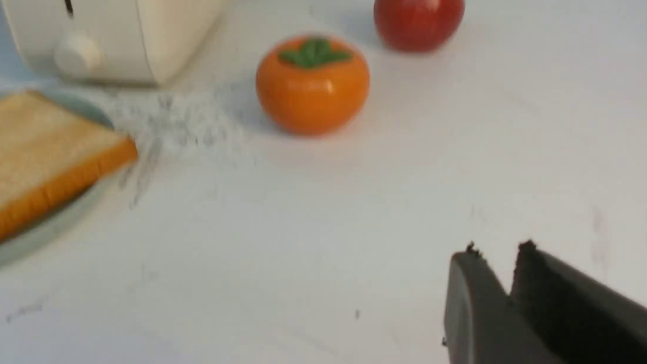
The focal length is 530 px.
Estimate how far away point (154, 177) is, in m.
0.36
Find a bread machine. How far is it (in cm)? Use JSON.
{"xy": [114, 3], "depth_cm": 38.5}
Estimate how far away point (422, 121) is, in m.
0.41
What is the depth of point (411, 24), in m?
0.47
